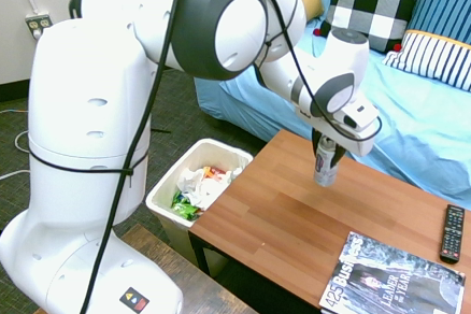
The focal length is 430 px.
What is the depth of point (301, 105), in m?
0.77
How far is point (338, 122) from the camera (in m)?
0.91
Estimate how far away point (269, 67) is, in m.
0.78
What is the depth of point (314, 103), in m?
0.75
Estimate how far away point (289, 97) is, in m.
0.78
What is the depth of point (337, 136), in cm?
92.9
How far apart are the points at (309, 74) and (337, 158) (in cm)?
28.9
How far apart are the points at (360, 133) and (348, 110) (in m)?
0.05
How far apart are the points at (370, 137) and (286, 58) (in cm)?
24.7
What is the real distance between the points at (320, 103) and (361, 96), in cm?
16.6
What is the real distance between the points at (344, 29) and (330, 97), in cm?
13.9
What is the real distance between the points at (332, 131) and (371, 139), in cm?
8.8
